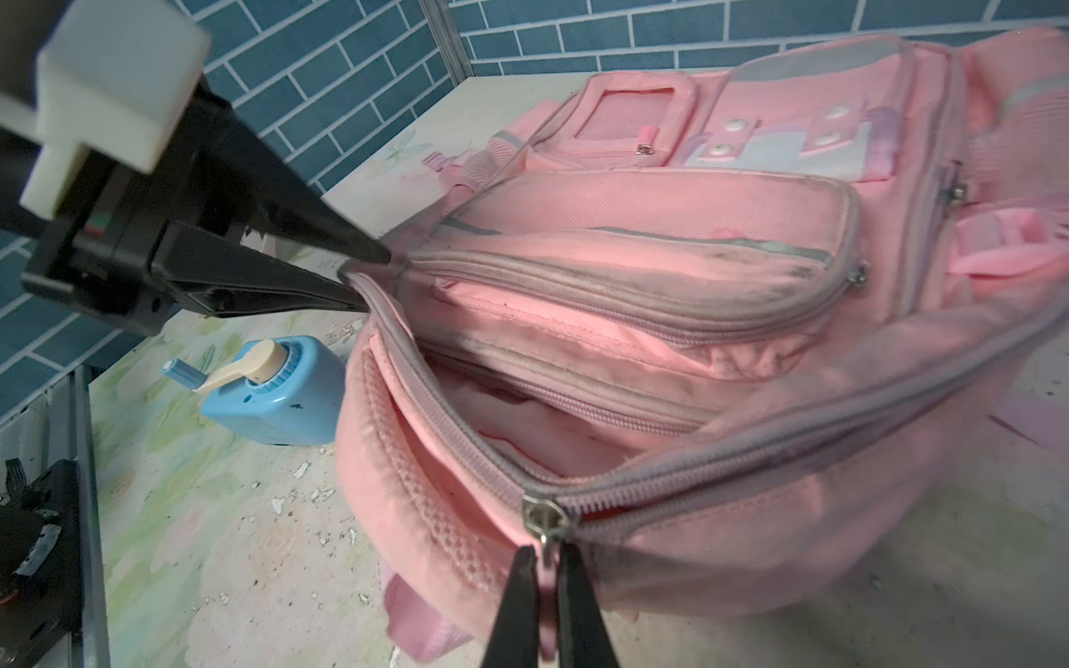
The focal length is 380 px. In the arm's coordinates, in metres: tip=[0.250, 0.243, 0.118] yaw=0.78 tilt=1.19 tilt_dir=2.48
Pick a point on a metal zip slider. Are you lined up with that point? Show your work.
Metal zip slider: pixel (547, 520)
Spot straight below the gripper: (613, 621)
Gap right in the picture ≈ 0.005 m, ignoring height (the point only appears left of the landing spot because of the viewpoint)
Gap up in the picture ≈ 0.006 m
Picture right, in the arm's axes = (cos(yaw), sin(yaw)) = (cos(0.78), sin(0.78)) = (0.711, 0.703)
Picture up, in the arm's axes = (-sin(yaw), cos(yaw)) = (-0.703, 0.711)
Move = gap right × picture right + gap up × picture up = 0.005 × (0.711, 0.703) + 0.006 × (-0.703, 0.711) = (-0.001, 0.008) m
Goal = tip + move = (0.250, 0.243) + (-0.001, 0.008) = (0.249, 0.251) m
Length of the move = √((-0.001)² + 0.008²) = 0.008 m
Lined up (within 0.02 m)? 0.008 < 0.02, so yes
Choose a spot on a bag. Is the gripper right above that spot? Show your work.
Bag: pixel (710, 304)
Spot straight below the gripper: (613, 621)
Gap right in the picture ≈ 0.063 m
Gap up in the picture ≈ 0.081 m
Picture right, in the arm's axes = (cos(yaw), sin(yaw)) = (cos(0.78), sin(0.78)) = (0.711, 0.703)
Picture up, in the arm's axes = (-sin(yaw), cos(yaw)) = (-0.703, 0.711)
Move = gap right × picture right + gap up × picture up = 0.063 × (0.711, 0.703) + 0.081 × (-0.703, 0.711) = (-0.012, 0.102) m
Goal = tip + move = (0.250, 0.243) + (-0.012, 0.102) = (0.238, 0.345) m
Length of the move = √((-0.012)² + 0.102²) = 0.103 m
Lined up (within 0.02 m)? 0.103 ≥ 0.02, so no
